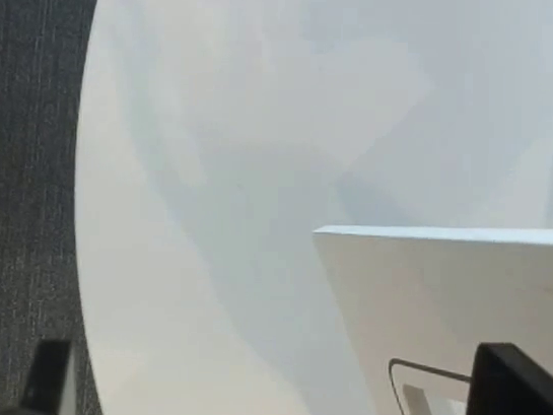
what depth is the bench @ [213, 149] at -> 42.0 centimetres
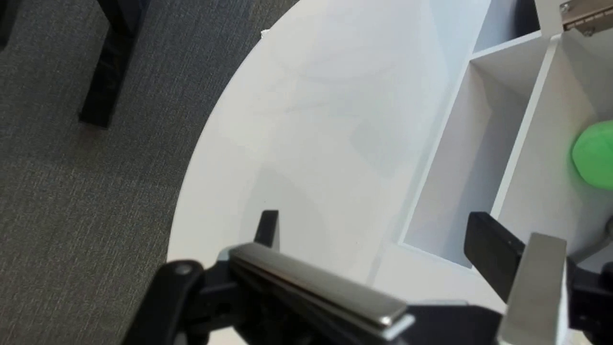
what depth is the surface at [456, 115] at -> 43.5 centimetres
